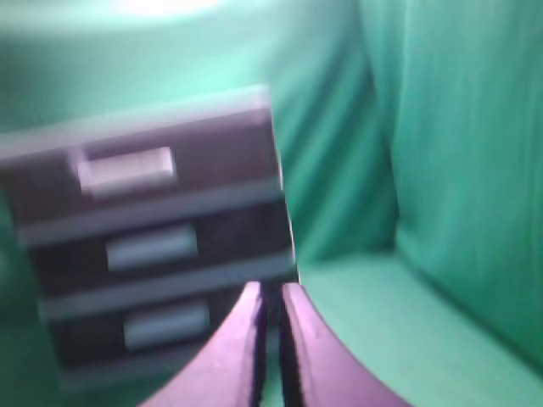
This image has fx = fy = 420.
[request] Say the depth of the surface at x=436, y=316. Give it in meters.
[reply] 0.57
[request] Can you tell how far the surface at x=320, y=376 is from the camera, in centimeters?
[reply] 7
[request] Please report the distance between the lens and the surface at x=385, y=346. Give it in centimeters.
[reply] 53
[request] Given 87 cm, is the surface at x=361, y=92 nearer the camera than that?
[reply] Yep
